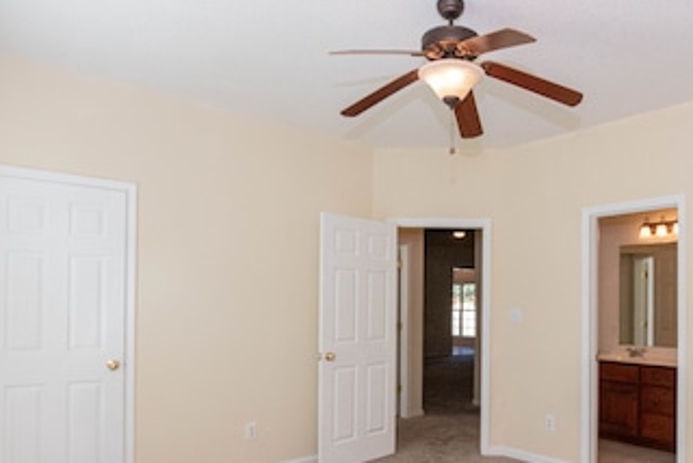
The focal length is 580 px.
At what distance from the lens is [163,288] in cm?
402

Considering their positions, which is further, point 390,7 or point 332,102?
point 332,102

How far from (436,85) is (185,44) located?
1.50m

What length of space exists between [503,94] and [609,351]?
2780 mm

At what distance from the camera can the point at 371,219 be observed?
4.89 m

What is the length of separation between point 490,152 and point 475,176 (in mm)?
228

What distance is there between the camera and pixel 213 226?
424 cm

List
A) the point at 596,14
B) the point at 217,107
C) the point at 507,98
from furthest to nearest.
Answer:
1. the point at 217,107
2. the point at 507,98
3. the point at 596,14

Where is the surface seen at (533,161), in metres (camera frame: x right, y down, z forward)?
(1.50, -0.55, 4.47)

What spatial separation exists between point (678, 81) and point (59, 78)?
3.52m

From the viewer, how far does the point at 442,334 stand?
12.1 meters

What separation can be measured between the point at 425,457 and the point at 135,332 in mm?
2273

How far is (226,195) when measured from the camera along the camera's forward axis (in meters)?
4.31

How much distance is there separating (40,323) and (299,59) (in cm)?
206

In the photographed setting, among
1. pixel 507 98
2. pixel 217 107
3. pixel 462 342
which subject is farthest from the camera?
pixel 462 342

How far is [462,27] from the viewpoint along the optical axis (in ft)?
8.51

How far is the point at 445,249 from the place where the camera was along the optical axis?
468 inches

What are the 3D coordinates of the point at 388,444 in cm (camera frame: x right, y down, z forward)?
(36, 174, 456)

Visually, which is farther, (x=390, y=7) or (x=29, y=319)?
(x=29, y=319)

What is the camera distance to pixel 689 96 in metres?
3.32

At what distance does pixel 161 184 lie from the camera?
13.4ft

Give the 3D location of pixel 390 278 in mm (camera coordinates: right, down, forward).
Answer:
(398, 393, 4788)

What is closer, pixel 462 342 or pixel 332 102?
pixel 332 102
